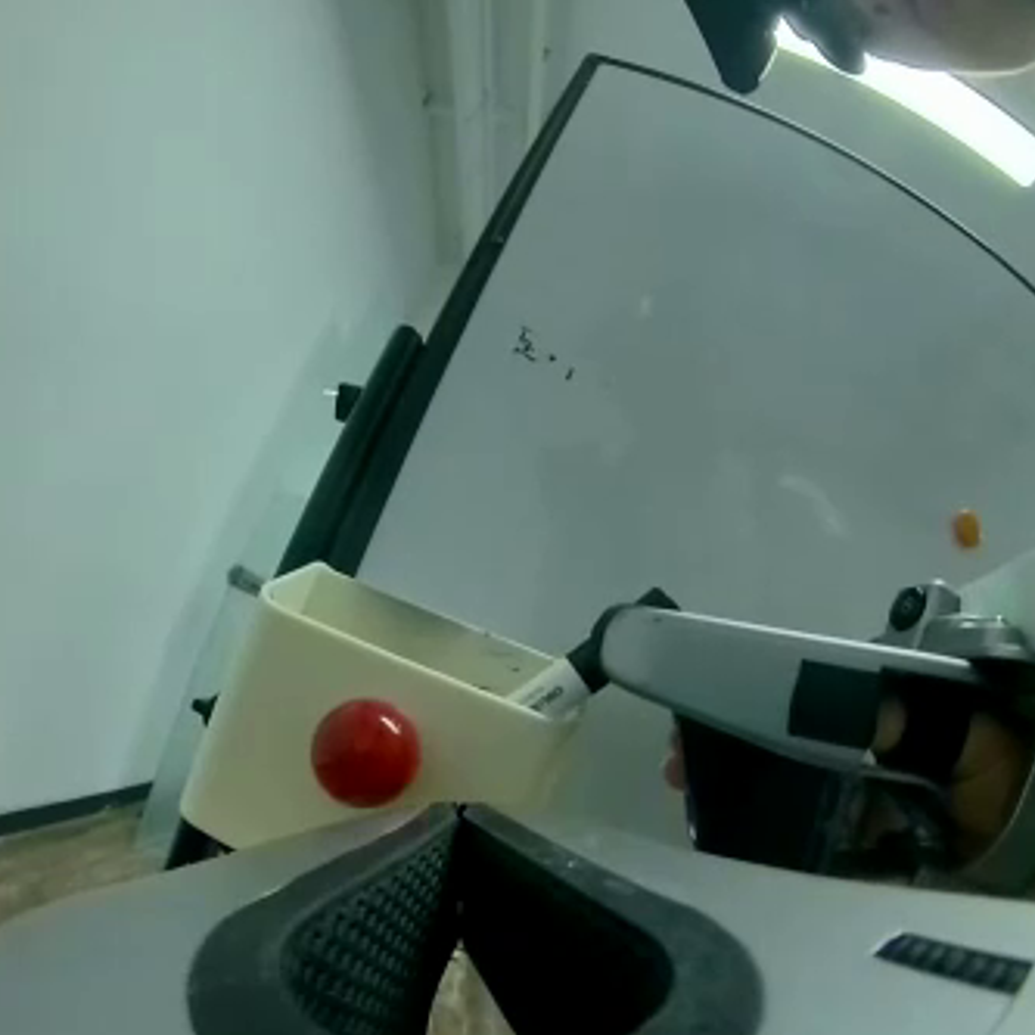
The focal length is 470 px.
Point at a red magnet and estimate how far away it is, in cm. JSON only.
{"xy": [365, 753], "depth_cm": 12.2}
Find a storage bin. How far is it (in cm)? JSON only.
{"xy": [275, 710], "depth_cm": 14.2}
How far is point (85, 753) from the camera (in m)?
1.352
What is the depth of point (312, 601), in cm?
19.9
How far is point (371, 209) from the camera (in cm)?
175.8
